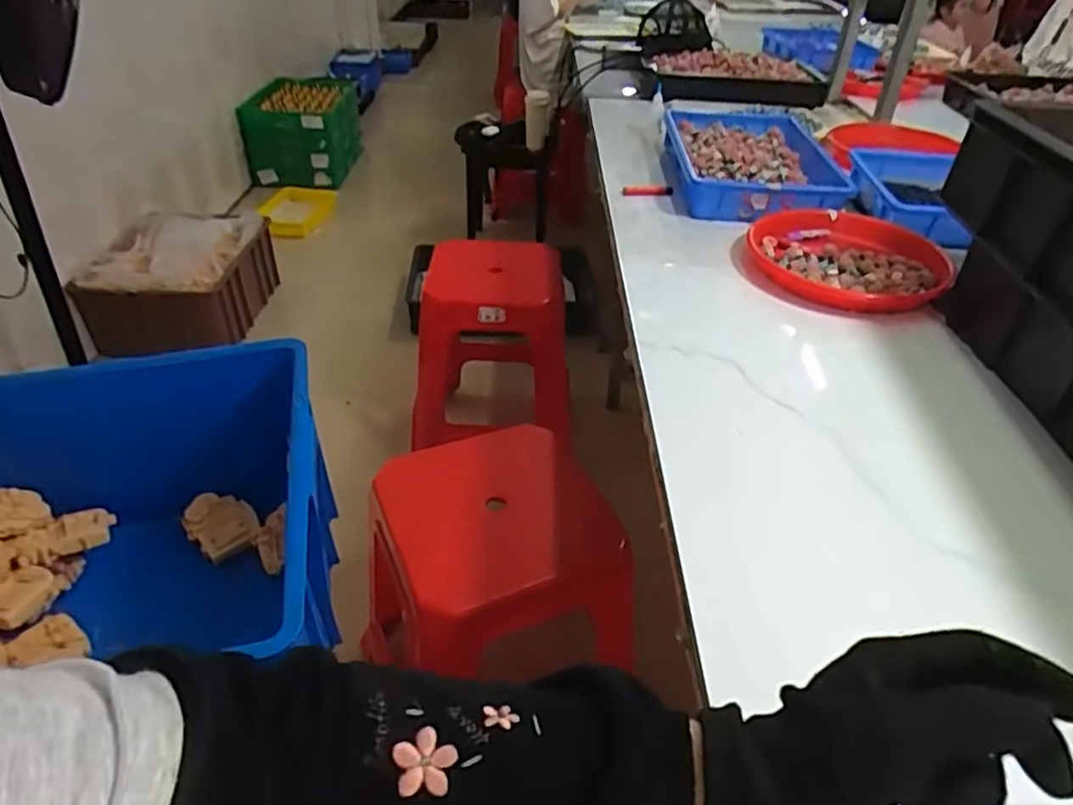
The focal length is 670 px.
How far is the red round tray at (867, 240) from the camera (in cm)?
89.9
